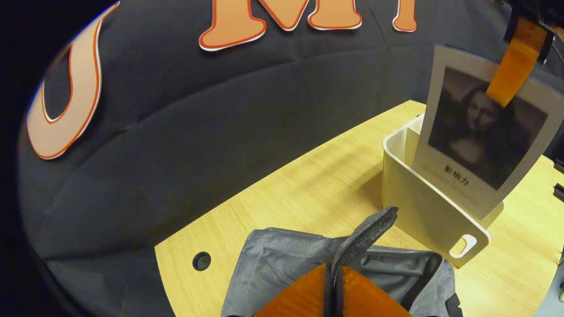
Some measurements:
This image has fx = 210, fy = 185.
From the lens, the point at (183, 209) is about 19.5 inches away.
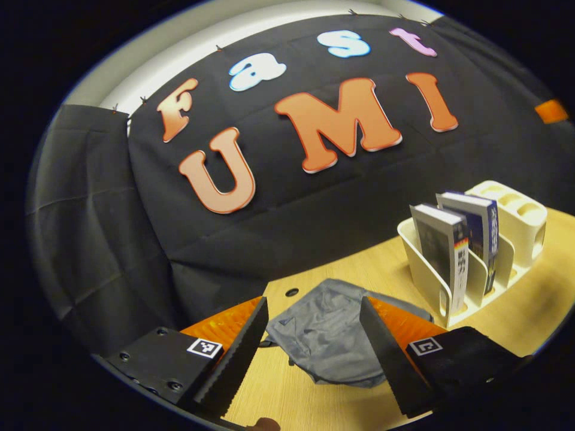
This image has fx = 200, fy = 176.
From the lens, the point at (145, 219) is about 32.8 inches away.
